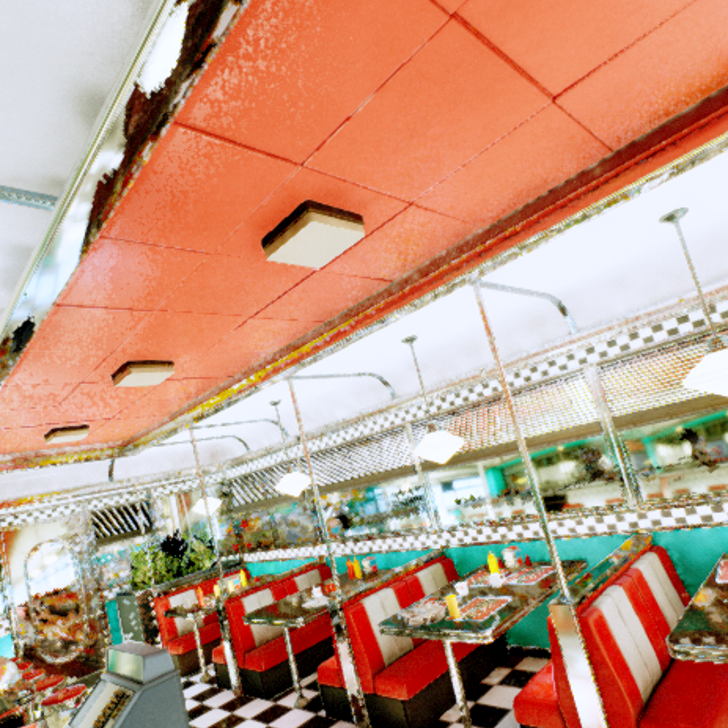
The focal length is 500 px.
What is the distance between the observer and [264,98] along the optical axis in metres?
1.57

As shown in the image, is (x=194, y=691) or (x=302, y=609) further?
(x=194, y=691)

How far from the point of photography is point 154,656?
58.3 inches

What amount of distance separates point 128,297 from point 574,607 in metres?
2.99

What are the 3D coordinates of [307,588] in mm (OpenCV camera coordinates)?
(-686, 2697, 5710)

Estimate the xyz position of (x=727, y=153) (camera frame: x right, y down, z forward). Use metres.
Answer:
(1.65, -0.94, 2.56)

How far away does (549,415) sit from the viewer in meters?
4.60

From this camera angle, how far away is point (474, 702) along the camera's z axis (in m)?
4.05

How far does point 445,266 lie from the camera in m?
3.05

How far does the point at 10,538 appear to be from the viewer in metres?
6.51

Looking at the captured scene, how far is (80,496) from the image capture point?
638cm

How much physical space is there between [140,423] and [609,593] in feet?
15.7

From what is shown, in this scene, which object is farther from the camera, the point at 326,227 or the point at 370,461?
the point at 370,461

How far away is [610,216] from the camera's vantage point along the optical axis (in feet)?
9.61

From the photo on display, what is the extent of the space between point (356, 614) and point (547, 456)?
2228 mm

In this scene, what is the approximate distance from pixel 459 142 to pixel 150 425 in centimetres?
493

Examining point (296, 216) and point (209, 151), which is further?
point (296, 216)

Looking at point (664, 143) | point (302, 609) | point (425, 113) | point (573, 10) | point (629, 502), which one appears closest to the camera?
point (573, 10)

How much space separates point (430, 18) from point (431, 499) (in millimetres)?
4701

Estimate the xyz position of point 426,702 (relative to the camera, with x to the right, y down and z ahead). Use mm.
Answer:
(505, 2751, 3852)

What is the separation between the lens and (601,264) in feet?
12.4

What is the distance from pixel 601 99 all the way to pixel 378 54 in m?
1.00

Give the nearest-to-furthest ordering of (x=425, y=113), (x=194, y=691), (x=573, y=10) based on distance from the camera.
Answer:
(x=573, y=10) → (x=425, y=113) → (x=194, y=691)
